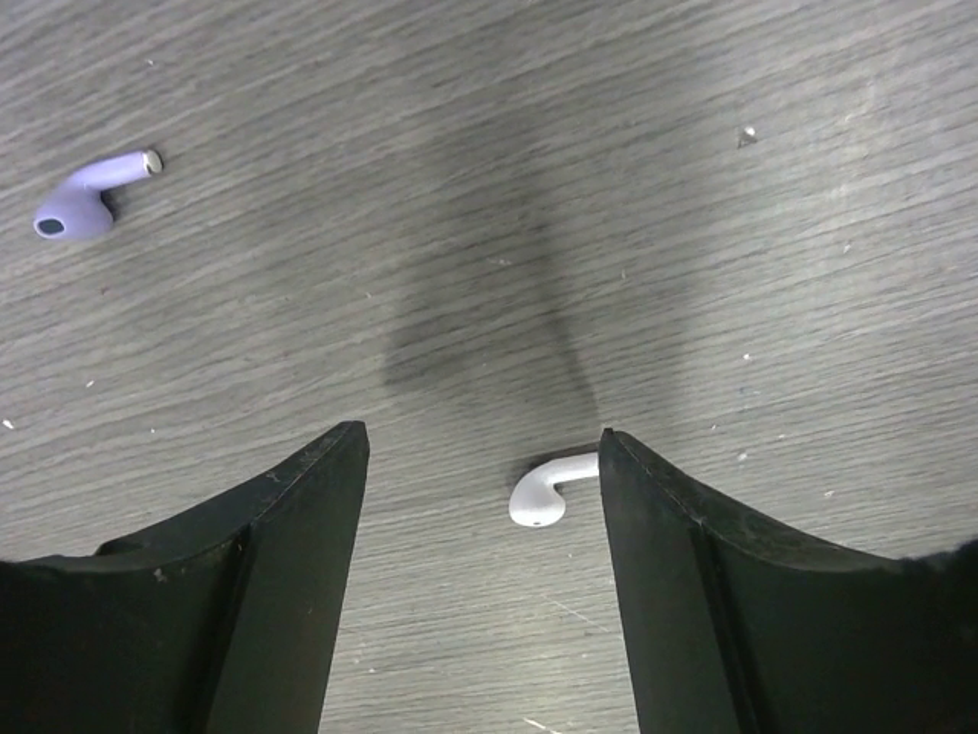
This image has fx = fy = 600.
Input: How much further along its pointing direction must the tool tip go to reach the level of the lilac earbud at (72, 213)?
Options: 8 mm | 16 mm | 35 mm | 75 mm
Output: 35 mm
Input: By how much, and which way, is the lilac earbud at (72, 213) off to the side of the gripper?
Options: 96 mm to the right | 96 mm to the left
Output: 96 mm to the left
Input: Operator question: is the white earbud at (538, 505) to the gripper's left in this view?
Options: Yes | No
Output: No
